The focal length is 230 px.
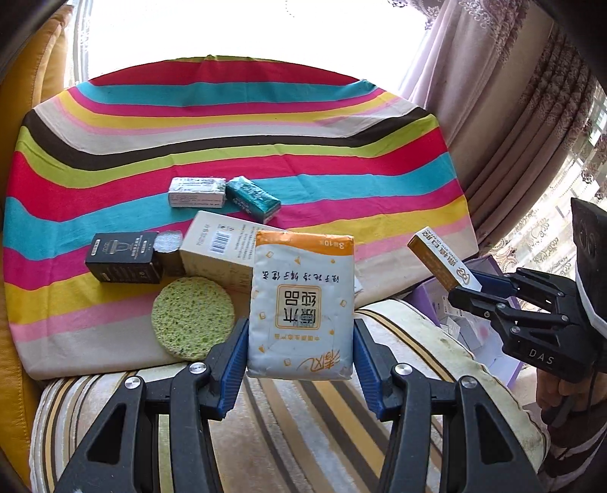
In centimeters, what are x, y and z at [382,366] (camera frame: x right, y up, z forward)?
(3.1, -3.9, 7.8)

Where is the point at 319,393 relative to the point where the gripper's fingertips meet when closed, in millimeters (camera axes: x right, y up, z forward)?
(13, -47, 0)

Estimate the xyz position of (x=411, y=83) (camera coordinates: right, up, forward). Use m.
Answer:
(0.338, 0.542, 0.491)

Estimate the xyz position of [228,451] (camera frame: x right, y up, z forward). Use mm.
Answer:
(-38, -102, 92)

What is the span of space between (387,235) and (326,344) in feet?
0.894

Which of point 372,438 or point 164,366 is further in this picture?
point 164,366

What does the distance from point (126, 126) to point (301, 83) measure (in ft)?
1.524

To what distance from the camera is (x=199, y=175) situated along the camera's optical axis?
1.023 feet

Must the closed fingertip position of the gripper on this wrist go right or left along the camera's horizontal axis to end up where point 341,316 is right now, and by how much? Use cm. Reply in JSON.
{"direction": "right", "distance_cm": 2.0}

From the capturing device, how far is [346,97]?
555 mm

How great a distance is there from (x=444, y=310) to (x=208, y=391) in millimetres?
428

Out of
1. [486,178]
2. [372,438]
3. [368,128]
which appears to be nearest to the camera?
[372,438]

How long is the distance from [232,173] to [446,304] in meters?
0.444

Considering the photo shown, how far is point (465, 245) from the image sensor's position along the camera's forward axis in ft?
1.287

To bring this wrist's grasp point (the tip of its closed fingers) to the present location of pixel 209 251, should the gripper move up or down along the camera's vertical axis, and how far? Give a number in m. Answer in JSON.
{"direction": "up", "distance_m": 0.044}

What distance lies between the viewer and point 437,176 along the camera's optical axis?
44.3cm

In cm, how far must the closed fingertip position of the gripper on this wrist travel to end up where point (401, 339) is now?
10.0

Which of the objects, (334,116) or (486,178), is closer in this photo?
(334,116)

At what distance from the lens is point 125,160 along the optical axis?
0.295 metres

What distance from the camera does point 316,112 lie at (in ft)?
1.759

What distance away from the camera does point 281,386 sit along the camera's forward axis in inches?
5.40

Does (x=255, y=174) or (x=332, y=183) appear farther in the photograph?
(x=332, y=183)

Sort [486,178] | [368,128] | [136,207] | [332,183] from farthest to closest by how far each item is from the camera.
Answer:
[486,178] → [368,128] → [332,183] → [136,207]

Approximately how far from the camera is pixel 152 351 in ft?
0.561

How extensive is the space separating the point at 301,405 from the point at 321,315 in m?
0.065

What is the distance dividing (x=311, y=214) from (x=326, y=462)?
0.932ft

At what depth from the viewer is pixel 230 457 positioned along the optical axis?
8.9 centimetres
